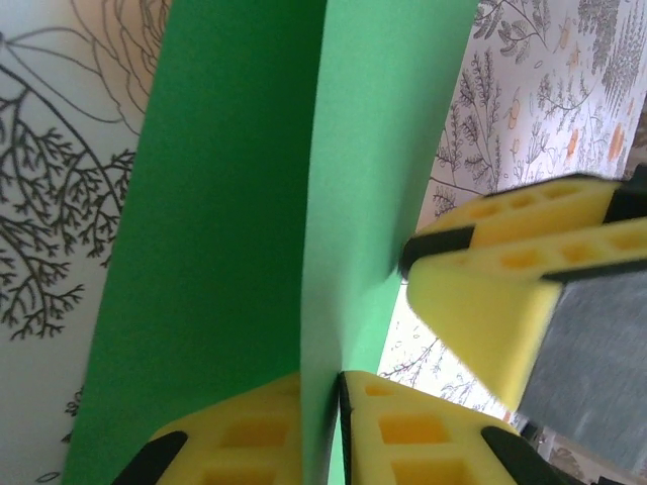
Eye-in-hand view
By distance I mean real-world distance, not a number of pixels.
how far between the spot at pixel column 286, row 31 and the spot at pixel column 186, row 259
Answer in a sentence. The real-world distance between the spot at pixel column 286, row 31 and the spot at pixel column 186, row 259 is approximately 0.049 m.
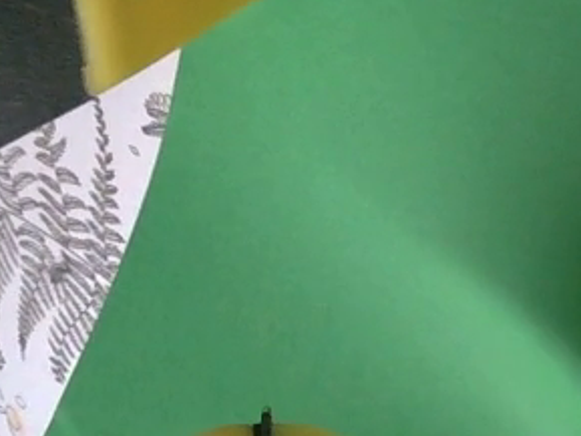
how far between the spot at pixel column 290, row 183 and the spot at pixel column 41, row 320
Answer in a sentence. The real-world distance between the spot at pixel column 290, row 183 and the spot at pixel column 41, row 320 is approximately 0.125 m.
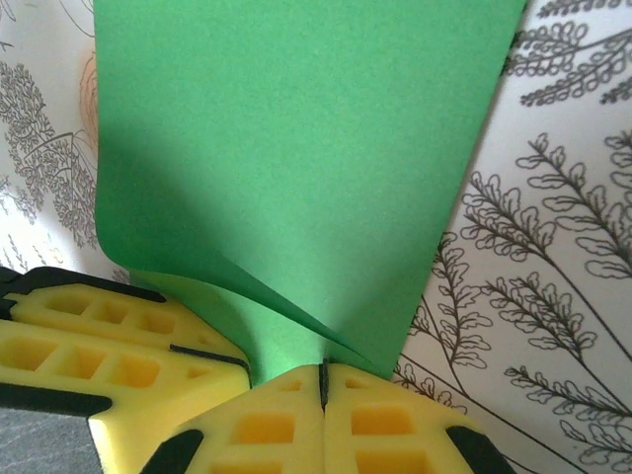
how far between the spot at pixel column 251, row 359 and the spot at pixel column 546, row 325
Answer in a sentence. The real-world distance between the spot at pixel column 251, row 359 and the spot at pixel column 546, row 325 is approximately 0.076 m.
